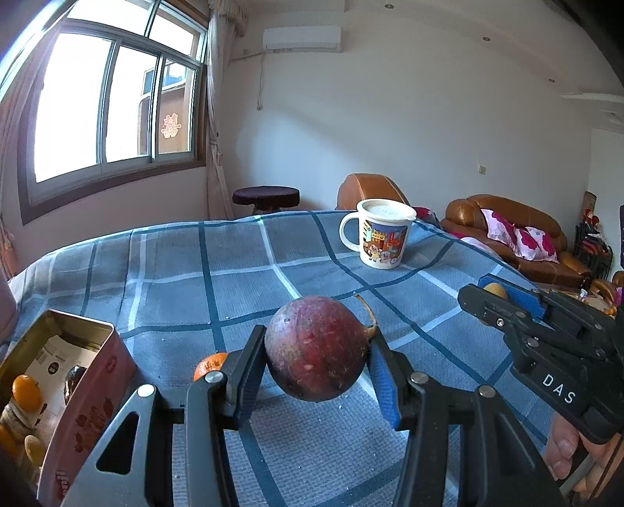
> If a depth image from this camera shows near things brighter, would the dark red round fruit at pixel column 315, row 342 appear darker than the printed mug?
no
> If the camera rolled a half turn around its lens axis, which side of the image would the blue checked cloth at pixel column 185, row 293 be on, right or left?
right
